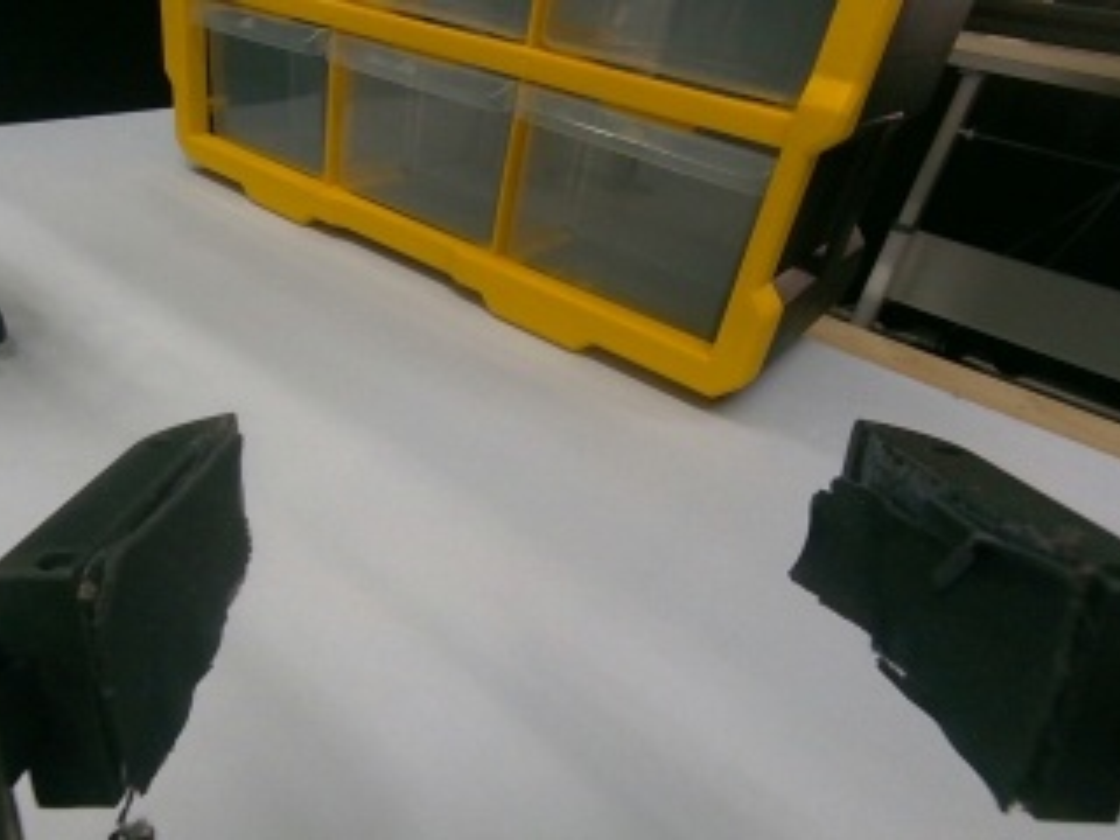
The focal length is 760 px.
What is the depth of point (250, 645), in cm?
19.9
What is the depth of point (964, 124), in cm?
136.9
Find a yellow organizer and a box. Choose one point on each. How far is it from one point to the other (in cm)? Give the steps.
Yellow organizer: at (526, 141), depth ≈ 34.4 cm
Box: at (638, 187), depth ≈ 31.7 cm
Gap across the image ≈ 5.3 cm
Depth gap = 34.4 − 31.7 = 2.7 cm
Distance = √(gap across the image² + depth gap²) = √(5.3² + 2.7²) = 5.9 cm
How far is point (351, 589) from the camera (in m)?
0.219
